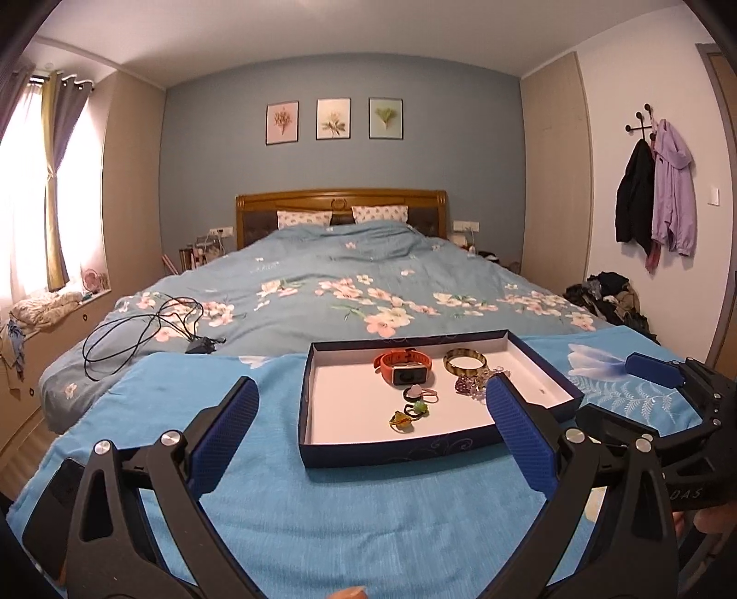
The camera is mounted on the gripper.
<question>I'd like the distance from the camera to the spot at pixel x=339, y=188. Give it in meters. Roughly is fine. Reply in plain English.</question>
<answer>Along the camera's viewing axis, the spot at pixel x=339, y=188 is 2.3 m out.</answer>
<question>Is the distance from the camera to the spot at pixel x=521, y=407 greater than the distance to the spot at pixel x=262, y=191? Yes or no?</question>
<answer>no</answer>
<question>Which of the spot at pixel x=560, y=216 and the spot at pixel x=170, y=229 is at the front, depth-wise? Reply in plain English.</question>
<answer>Weighing the spot at pixel x=560, y=216 against the spot at pixel x=170, y=229 for camera distance, the nearer is the spot at pixel x=560, y=216.</answer>
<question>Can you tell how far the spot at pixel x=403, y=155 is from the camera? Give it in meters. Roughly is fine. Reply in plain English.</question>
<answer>Looking through the camera, the spot at pixel x=403, y=155 is about 2.2 m away.</answer>
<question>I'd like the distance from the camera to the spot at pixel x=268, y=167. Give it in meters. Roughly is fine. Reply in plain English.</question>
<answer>The distance from the camera to the spot at pixel x=268, y=167 is 2.2 m.</answer>
